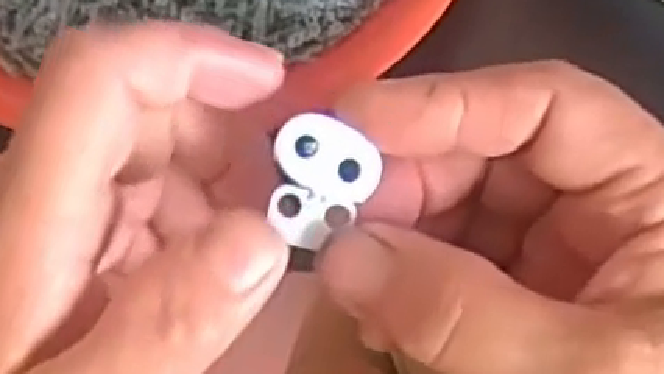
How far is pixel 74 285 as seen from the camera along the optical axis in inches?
8.03

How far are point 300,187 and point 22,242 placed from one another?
0.057 metres

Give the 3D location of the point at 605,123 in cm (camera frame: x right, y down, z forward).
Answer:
(5.4, -1.2, 21.1)

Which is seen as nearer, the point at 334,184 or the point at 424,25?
the point at 334,184

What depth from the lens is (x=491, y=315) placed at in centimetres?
20.0

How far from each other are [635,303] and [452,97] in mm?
53

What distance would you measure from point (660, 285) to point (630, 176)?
2.2cm

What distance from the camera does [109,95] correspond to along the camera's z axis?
0.663 feet

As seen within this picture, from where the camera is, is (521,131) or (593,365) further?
(521,131)

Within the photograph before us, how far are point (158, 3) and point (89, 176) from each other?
0.137 metres

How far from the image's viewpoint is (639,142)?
0.211 meters

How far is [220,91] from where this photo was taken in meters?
0.218

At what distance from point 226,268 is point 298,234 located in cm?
2.2

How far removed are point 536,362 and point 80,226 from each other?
0.090 m

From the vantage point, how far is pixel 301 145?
0.220 metres

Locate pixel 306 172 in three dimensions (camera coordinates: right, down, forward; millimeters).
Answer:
(-5, -3, 221)

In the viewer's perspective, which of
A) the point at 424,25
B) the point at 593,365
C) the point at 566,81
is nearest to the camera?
the point at 593,365

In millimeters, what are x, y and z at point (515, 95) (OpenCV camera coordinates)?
(36, -18, 212)

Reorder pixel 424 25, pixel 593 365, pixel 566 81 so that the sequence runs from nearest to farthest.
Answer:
pixel 593 365, pixel 566 81, pixel 424 25

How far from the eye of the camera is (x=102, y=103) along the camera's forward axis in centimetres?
20.2

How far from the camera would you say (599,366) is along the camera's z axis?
0.193 m

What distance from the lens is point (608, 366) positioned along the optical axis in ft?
0.632
